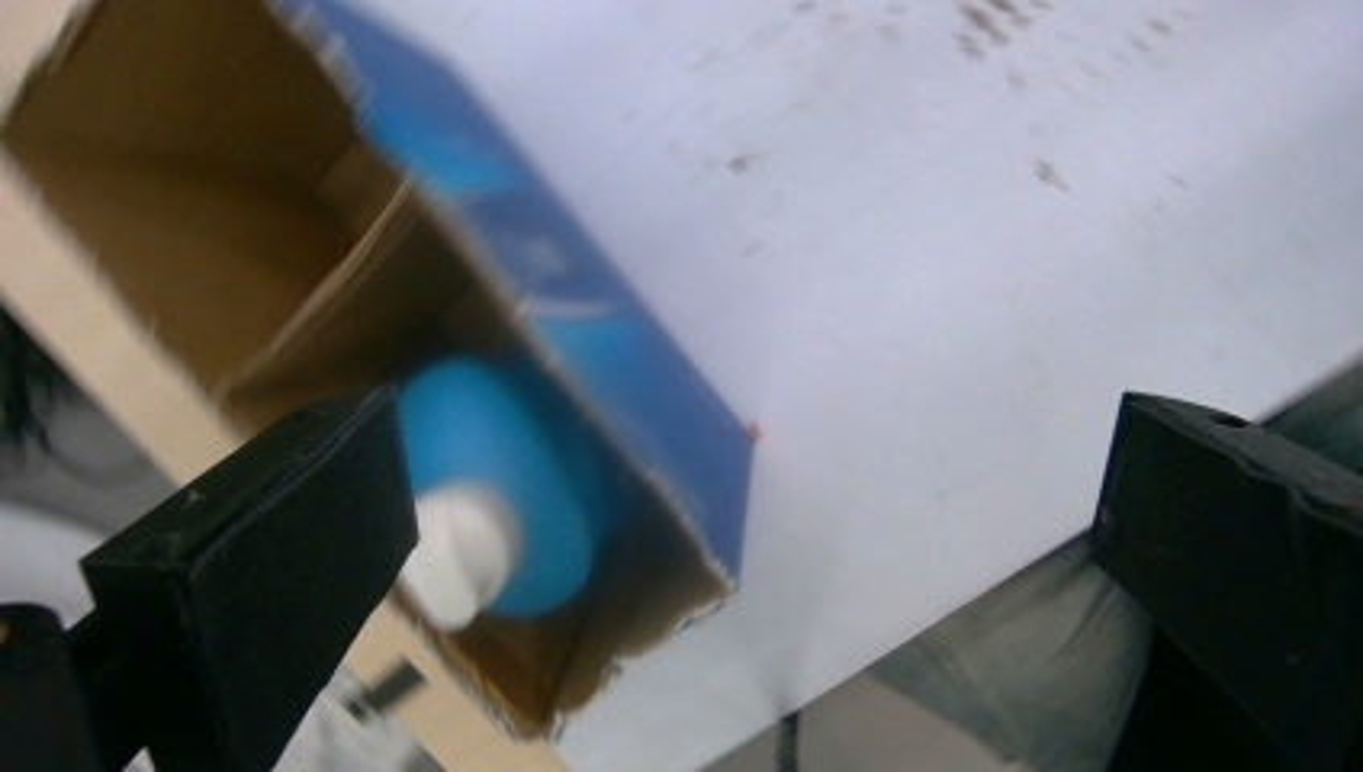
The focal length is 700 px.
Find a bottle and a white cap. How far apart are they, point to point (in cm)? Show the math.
Bottle: at (519, 490), depth ~ 19.7 cm
White cap: at (467, 554), depth ~ 17.7 cm
Offset across the image ~ 1.6 cm
Depth offset = 19.7 - 17.7 = 2.0 cm
Straight-line distance = sqrt(offset across the image**2 + depth offset**2) = sqrt(1.6**2 + 2.0**2) = 2.6 cm
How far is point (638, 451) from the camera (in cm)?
20.3
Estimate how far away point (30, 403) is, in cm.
100.9
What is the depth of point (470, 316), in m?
0.358
